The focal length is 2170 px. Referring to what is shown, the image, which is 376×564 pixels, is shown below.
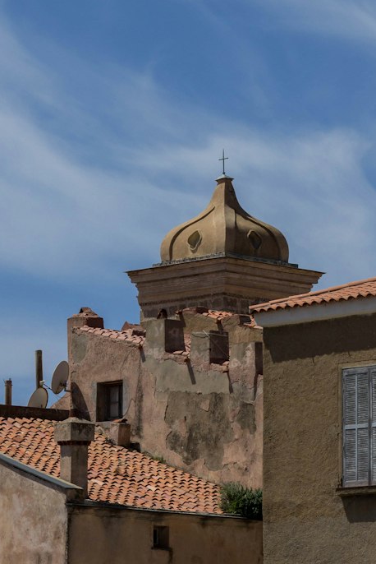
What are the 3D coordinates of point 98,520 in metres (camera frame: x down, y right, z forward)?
(3.88, -1.45, 35.16)

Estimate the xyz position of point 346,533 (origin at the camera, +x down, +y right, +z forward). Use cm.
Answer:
(358, 226, 3088)

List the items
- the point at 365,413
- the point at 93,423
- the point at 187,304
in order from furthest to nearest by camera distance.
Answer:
the point at 187,304 > the point at 93,423 > the point at 365,413

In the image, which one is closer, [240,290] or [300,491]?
[300,491]

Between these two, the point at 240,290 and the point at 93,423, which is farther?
the point at 240,290

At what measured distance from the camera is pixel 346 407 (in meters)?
31.2

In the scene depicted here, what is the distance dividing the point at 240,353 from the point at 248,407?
1.00 metres

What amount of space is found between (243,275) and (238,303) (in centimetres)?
72

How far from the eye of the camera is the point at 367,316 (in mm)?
31160

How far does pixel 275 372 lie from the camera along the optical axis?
106ft

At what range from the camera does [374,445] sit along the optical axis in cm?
3069

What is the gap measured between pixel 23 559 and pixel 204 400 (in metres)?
6.05

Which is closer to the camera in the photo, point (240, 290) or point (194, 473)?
point (194, 473)

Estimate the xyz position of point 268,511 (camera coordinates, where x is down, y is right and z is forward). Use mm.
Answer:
(3381, 1193, 31883)

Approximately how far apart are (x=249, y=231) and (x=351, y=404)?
2243 cm

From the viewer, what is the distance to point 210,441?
131ft

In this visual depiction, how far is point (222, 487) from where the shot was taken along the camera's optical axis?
38.5 m

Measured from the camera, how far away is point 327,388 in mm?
31478

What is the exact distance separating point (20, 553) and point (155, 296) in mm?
18677

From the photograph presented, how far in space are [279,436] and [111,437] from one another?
33.8 ft

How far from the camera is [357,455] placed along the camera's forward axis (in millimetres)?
30907

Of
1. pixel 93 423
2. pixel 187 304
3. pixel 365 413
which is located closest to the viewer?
pixel 365 413

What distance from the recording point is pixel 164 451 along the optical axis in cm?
4098
